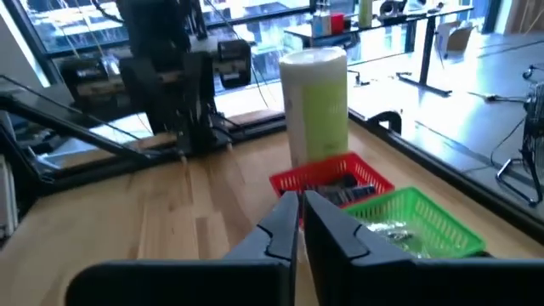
What is the depth value of point (x=397, y=116)?
0.620 meters

Camera distance of point (x=64, y=119)?
0.541 meters

Based on this photo, what's the distance between point (x=397, y=116) and point (x=128, y=218)?
0.582 meters

Distance of point (x=128, y=218) from the lens?
0.474 meters

How far into the scene is point (x=235, y=66), counting from the camera?
0.329 meters

